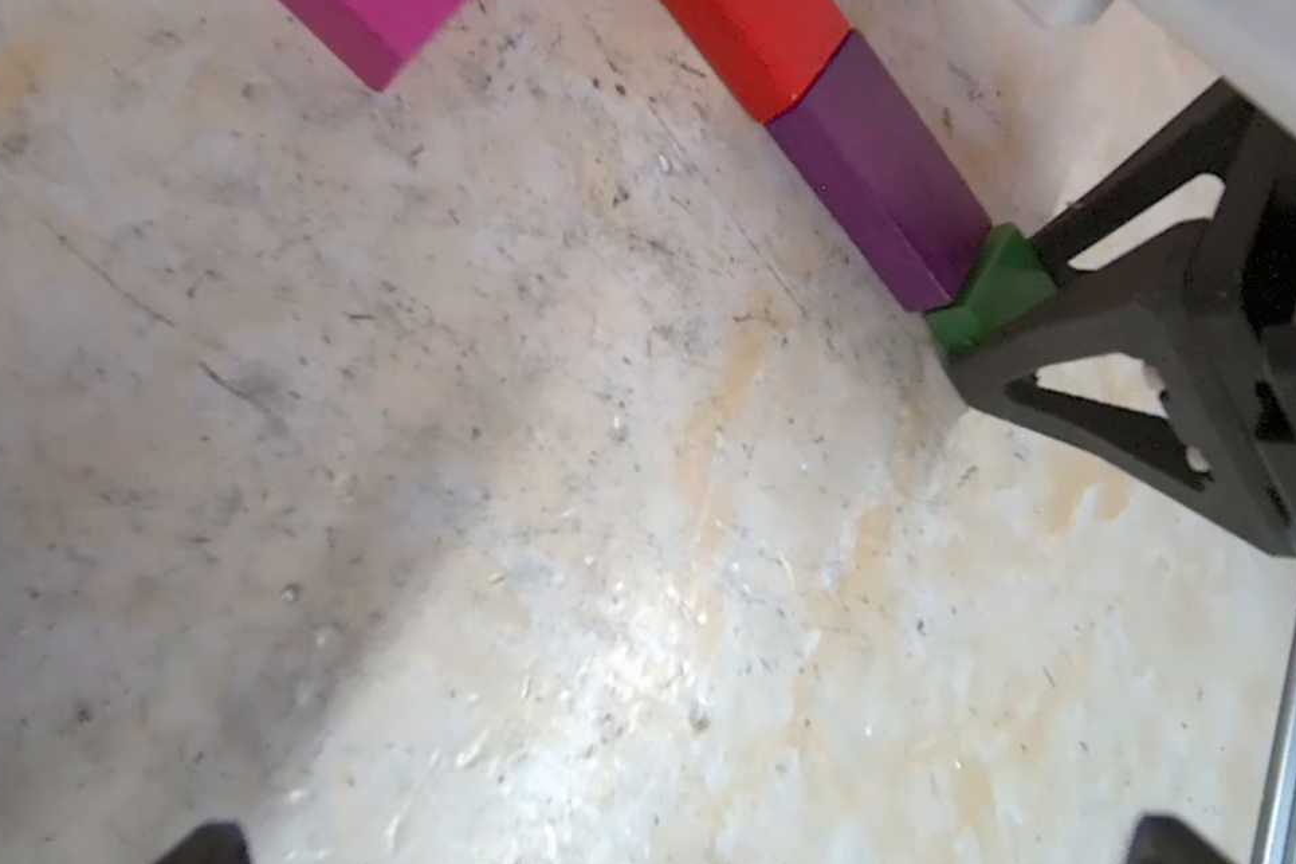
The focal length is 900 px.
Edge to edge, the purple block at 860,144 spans 31 millimetres.
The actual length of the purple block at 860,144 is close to 59 millimetres.
